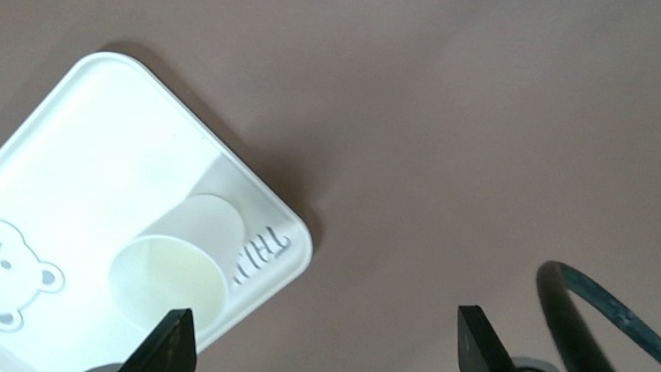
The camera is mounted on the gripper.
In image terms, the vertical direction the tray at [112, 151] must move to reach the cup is down.
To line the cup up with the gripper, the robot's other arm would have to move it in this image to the right.
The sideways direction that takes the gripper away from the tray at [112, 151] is right.
